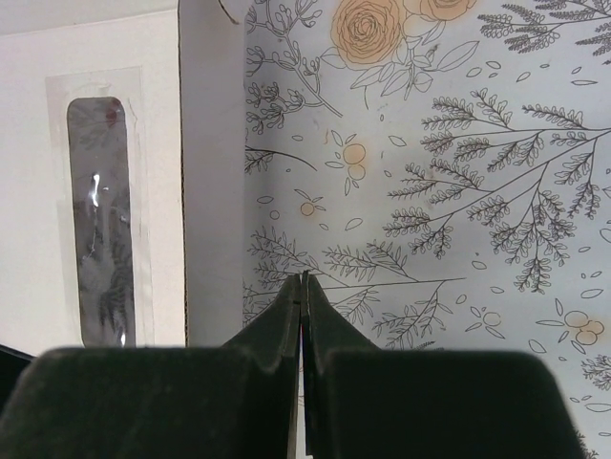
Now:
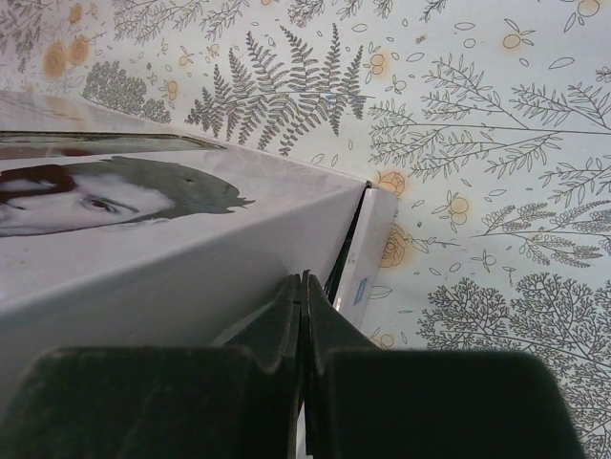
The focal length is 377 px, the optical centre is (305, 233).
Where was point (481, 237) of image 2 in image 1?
hidden
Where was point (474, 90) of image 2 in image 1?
[293, 257]
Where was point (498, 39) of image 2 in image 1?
[296, 208]
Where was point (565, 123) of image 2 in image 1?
[376, 277]
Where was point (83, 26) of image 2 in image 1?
out of view
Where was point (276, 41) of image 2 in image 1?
hidden
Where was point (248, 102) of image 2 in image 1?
hidden
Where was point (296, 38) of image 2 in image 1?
hidden
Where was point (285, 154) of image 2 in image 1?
hidden
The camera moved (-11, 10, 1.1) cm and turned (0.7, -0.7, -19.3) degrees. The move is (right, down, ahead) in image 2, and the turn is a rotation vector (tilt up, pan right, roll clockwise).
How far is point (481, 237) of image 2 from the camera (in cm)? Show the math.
In image 1: hidden, so can't triangulate
Depth ≈ 22.1 cm
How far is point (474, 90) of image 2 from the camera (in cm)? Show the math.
In image 1: (293, 257)
Lens distortion: small
Without the rotation = (293, 257) rotated by (-0.7, 0.7, 19.3) degrees = (289, 257)
Parallax in x = 289 − 474 = -185 px
Pixels from centre = 289 − 305 = -16 px
Depth = (focal length × move right − pixels from centre × move ahead) ÷ parallax = (377 × (-11) − (-16) × 1.1) ÷ (-185) = (-4147 − (-17.6)) ÷ (-185) = -4129.4 ÷ (-185) = 22.3 cm
